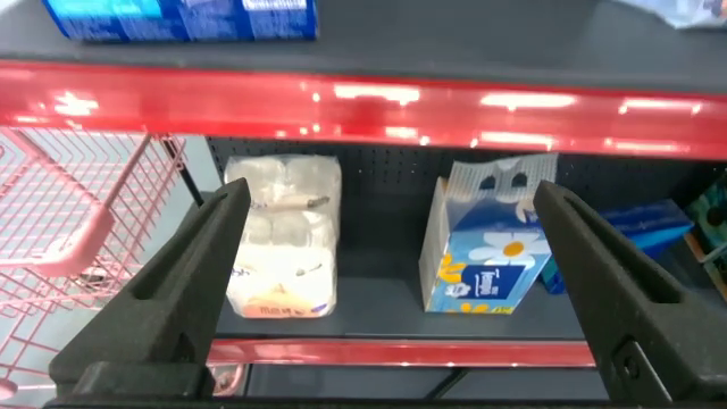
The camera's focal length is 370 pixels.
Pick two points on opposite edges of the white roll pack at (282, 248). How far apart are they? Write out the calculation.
Physical span ≈ 23.3 cm
Edges: (282, 155), (282, 317)
Span in the image = 317 - 155 = 162 px
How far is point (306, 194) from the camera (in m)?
0.52
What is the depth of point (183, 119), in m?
0.23
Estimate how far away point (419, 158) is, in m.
0.65
